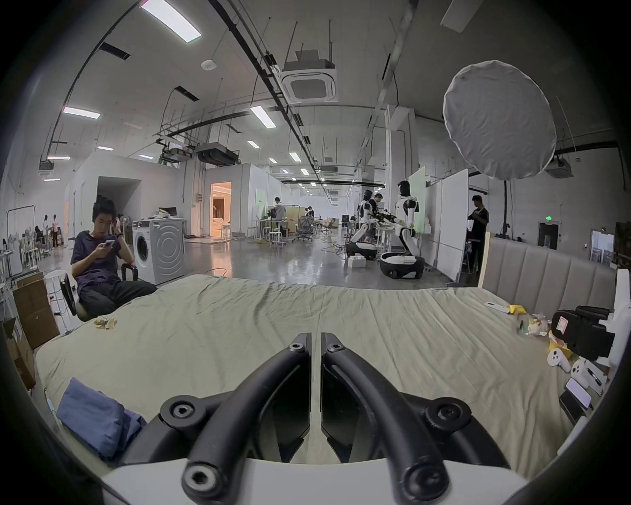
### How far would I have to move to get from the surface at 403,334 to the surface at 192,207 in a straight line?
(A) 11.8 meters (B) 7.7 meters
(B)

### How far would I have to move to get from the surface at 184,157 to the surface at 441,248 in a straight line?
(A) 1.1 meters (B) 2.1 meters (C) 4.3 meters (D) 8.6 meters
(D)

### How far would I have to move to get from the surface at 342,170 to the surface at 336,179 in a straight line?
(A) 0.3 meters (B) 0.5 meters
(B)

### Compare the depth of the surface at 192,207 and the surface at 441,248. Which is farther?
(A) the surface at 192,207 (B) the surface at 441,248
(A)

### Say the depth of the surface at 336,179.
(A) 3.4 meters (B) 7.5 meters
(B)

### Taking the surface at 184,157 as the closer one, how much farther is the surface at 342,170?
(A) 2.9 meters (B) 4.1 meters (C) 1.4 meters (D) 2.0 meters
(D)

